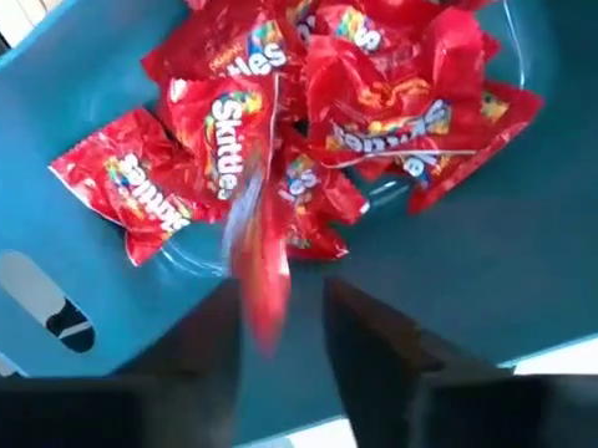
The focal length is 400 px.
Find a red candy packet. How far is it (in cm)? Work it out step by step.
Location: (123, 169)
Endpoints: (94, 133), (176, 230)
Size in pixels = sqrt((176 - 94)^2 + (230 - 133)^2) = 127 px
Actual size: about 7.1 cm
Depth = focal length * actual size / size in pixels = 400 * 7.1 / 127 = 22.4 cm
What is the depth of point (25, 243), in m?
0.188
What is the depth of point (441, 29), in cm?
16.3
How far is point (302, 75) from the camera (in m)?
0.177
